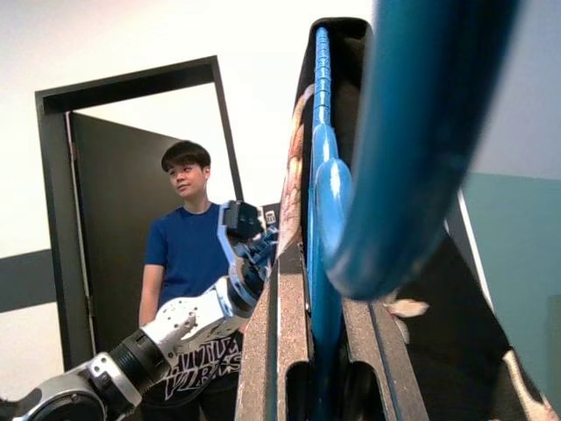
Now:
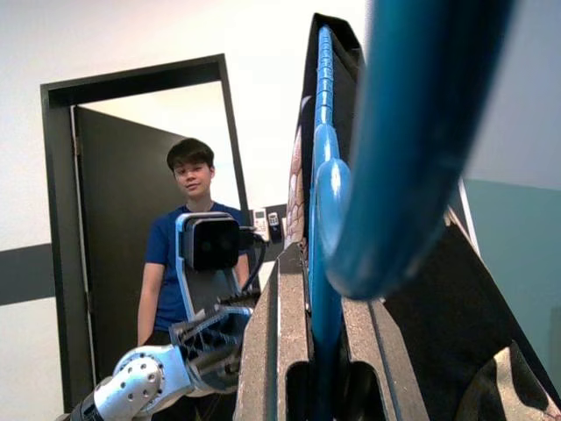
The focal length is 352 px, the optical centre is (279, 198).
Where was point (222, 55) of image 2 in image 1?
[214, 57]
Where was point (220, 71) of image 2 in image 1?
[213, 72]
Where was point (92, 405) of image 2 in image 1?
moved
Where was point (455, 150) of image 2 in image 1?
on the gripper
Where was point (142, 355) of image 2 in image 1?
moved
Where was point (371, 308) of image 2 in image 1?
on the gripper
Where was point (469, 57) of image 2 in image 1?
on the gripper
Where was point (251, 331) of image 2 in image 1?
on the gripper
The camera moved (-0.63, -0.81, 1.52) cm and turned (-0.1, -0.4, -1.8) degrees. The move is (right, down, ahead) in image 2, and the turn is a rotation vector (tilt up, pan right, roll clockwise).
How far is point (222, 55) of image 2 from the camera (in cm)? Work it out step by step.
Same point in image 1: (214, 57)
Lens distortion: small
Without the rotation = (214, 57) rotated by (0.1, 0.4, 1.8) degrees = (221, 55)
Disparity in x = 221 - 222 = -1 px, too small to triangulate
Depth ~ 153.4 cm
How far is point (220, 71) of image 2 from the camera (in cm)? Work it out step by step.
Same point in image 1: (213, 72)
Lens distortion: small
Without the rotation = (213, 72) rotated by (0.1, 0.4, 1.8) degrees = (219, 69)
Disparity in y = 69 - 71 = -2 px, too small to triangulate
Depth ~ 152.7 cm
